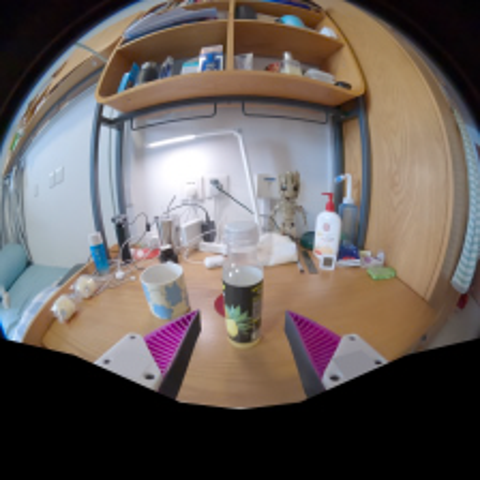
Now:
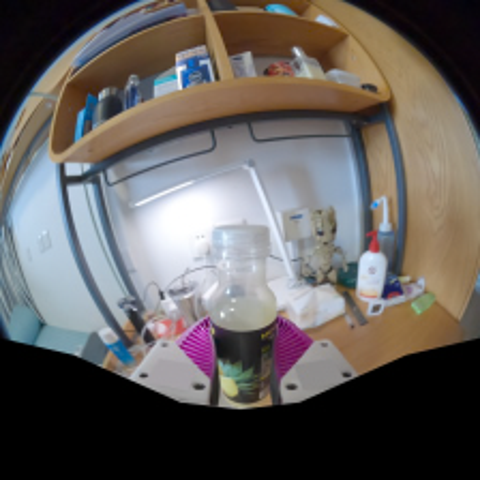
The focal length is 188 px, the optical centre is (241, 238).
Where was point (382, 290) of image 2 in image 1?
[337, 250]
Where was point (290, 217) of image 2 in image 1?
[264, 178]
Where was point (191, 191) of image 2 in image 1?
[192, 148]
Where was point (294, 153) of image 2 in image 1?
[279, 133]
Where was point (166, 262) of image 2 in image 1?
[158, 201]
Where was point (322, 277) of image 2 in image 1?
[283, 230]
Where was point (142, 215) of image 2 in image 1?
[149, 158]
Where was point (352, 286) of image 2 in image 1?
[312, 246]
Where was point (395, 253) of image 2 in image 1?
[357, 227]
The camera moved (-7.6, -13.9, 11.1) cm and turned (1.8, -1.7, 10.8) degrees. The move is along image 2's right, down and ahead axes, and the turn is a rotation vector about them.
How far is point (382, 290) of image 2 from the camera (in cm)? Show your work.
Match in image 1: (337, 250)
Lens distortion: too large to triangulate
Depth by eye: about 37.3 cm
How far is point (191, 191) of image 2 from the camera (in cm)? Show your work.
Match in image 1: (192, 148)
Lens distortion: too large to triangulate
Depth by eye: about 51.8 cm
